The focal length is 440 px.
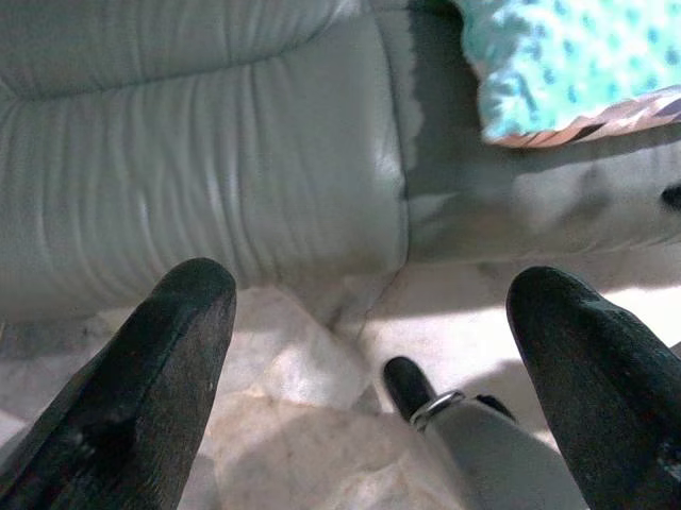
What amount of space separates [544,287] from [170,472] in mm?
79

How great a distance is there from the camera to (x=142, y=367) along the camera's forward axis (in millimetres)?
62

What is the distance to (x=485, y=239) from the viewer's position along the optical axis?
1.333 feet

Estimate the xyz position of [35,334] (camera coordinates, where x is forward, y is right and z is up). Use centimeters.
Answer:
(85.7, -63.0, -16.2)

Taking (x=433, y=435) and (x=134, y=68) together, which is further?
(x=134, y=68)

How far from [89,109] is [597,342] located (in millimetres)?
486

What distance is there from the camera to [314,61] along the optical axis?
417 millimetres

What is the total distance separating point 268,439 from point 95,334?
1.330 feet

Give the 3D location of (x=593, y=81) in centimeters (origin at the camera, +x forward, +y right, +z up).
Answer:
(27.9, 16.0, 11.3)

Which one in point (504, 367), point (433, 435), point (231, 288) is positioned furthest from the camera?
point (504, 367)

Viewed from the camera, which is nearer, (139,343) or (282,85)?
(139,343)

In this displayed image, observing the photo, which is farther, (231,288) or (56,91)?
(56,91)

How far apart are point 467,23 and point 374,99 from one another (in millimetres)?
98

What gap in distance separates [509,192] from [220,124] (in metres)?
0.27

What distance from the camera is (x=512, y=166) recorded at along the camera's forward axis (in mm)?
371

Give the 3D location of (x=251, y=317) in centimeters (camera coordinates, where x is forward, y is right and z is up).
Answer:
(79.3, -17.7, -11.7)

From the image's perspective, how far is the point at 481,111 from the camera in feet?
1.02

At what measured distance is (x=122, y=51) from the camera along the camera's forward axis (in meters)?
0.45

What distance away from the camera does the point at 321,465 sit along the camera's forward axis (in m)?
0.73

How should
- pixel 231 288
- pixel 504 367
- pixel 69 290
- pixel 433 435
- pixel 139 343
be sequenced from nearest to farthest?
pixel 139 343, pixel 231 288, pixel 433 435, pixel 69 290, pixel 504 367

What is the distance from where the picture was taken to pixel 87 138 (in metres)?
0.41

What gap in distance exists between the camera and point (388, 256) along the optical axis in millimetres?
416

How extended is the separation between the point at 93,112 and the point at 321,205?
25.1 centimetres
